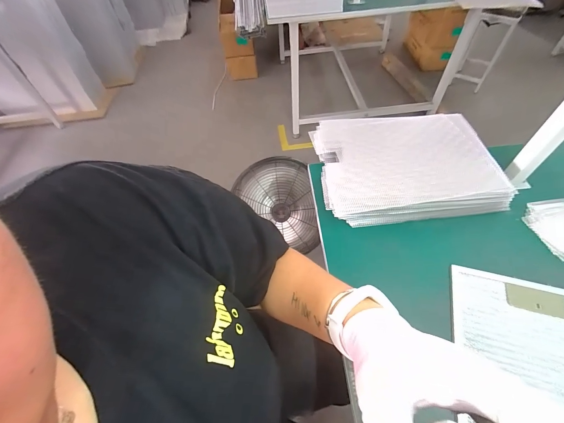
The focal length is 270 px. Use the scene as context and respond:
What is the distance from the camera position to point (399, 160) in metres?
0.562

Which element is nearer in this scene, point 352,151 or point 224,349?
point 224,349

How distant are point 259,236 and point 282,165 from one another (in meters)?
0.835

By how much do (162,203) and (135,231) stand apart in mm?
37

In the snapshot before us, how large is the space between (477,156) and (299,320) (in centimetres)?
50.2

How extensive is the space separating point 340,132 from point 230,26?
2.080 m

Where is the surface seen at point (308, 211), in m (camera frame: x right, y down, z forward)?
(0.112, -0.001, 1.175)

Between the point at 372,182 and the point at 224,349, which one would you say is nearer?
the point at 224,349

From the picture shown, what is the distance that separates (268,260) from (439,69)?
252.7 cm

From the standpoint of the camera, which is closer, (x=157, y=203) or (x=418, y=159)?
(x=157, y=203)

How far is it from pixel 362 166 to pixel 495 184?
23.9 centimetres

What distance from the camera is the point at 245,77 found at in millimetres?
2406

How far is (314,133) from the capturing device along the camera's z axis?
0.678 meters

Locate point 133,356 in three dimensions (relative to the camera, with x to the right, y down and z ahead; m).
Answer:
(-0.103, 0.100, 0.189)

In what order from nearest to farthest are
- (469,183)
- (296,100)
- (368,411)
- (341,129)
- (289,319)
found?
(368,411), (289,319), (469,183), (341,129), (296,100)

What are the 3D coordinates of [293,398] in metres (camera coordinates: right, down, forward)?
(0.024, 0.379, 0.555)

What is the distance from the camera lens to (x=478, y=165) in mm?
538

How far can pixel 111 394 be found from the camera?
178 millimetres

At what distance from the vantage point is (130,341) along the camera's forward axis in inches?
7.45

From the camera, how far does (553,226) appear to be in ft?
1.753

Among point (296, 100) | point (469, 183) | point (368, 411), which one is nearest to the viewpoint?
point (368, 411)

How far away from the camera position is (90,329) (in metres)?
0.178

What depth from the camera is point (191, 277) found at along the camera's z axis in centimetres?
24.7
